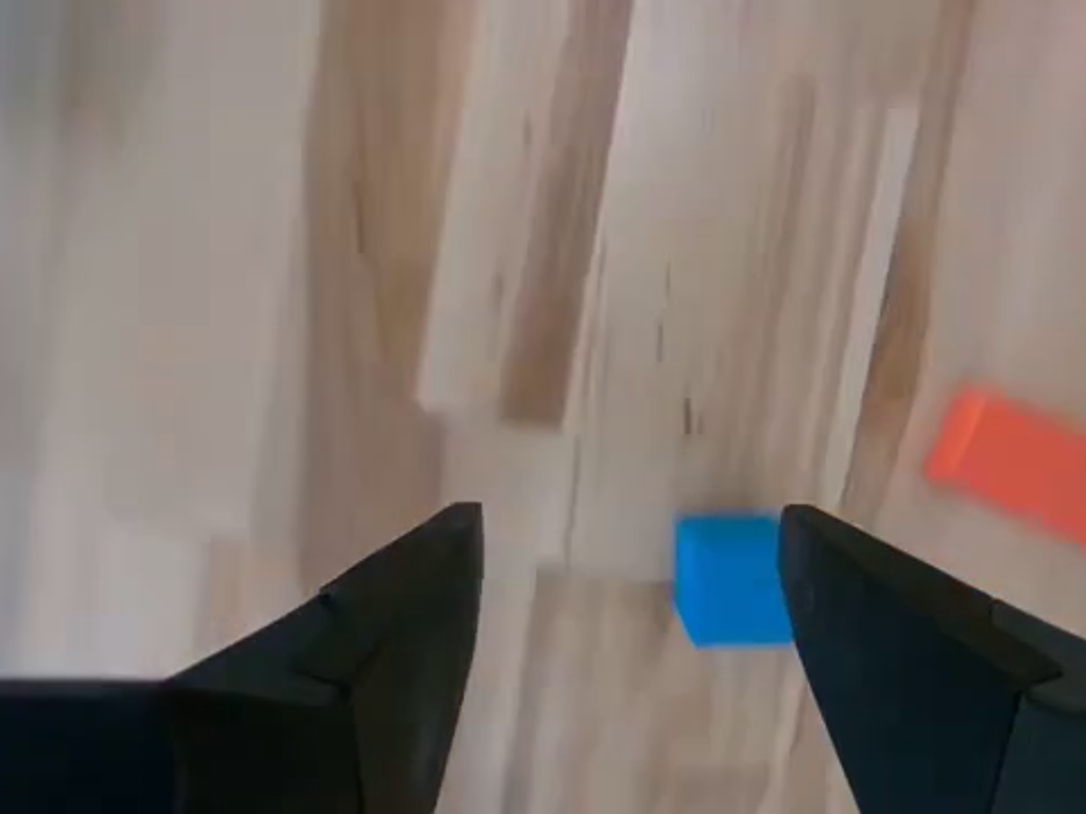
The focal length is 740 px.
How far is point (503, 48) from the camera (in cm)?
20.9
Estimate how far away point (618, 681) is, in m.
0.228
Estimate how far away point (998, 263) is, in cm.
21.8
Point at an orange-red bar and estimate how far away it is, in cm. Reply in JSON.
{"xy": [1044, 471], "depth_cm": 21.4}
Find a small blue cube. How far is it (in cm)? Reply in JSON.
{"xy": [731, 582], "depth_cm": 20.2}
